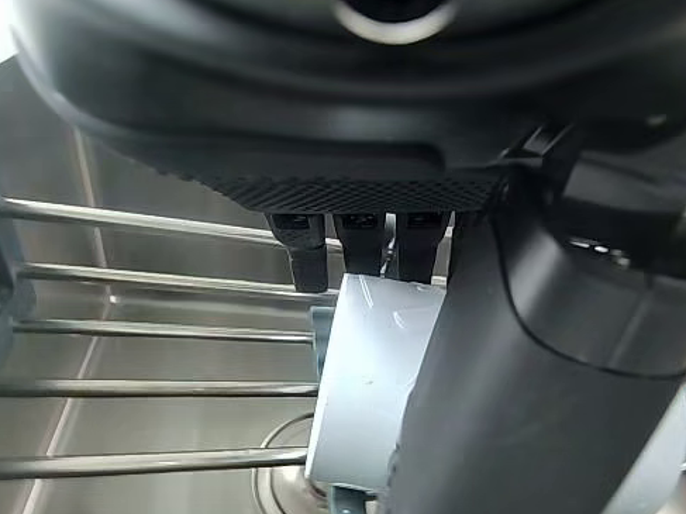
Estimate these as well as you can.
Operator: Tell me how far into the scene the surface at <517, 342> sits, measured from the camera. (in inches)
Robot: 2.4
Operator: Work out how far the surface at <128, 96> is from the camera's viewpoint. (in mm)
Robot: 58
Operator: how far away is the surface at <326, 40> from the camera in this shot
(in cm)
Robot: 5.3
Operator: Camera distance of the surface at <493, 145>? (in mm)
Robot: 60
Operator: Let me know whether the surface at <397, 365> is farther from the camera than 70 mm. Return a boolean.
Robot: True
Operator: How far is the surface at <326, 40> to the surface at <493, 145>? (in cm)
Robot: 2.6
